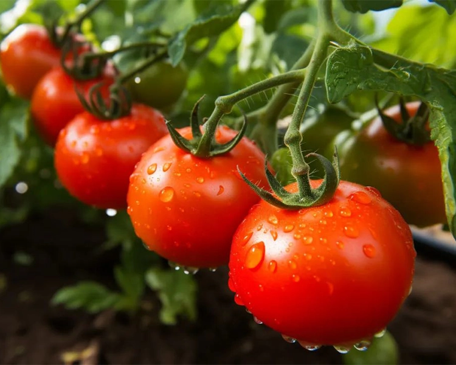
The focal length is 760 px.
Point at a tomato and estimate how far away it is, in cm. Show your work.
Location: (323, 266)
Edge pixels: (230, 277), (414, 257)
Size in the image = √((414 − 230)² + (277 − 257)²) = 185 px
Real size ≈ 6.6 cm
Distance = focal length × real size / size in the image = 760 × 6.6 / 185 = 27.1 cm
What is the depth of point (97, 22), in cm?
61.9
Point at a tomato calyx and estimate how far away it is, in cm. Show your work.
Location: (303, 186)
Edge pixels: (259, 196), (340, 177)
Size in the image = √((340 − 259)² + (196 − 177)²) = 83 px
Real size ≈ 3.0 cm
Distance = focal length × real size / size in the image = 760 × 3.0 / 83 = 27.5 cm
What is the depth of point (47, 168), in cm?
69.3
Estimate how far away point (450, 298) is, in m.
0.618
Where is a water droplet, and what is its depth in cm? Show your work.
Location: (255, 255)
Edge pixels: (248, 268), (262, 241)
Size in the image = √((262 − 248)² + (268 − 241)²) = 30 px
Real size ≈ 1.1 cm
Distance = focal length × real size / size in the image = 760 × 1.1 / 30 = 27.9 cm
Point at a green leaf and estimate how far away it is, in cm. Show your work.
Location: (86, 297)
Edge pixels: (52, 297), (120, 297)
Size in the image = 120 − 52 = 68 px
Real size ≈ 5.2 cm
Distance = focal length × real size / size in the image = 760 × 5.2 / 68 = 58.1 cm
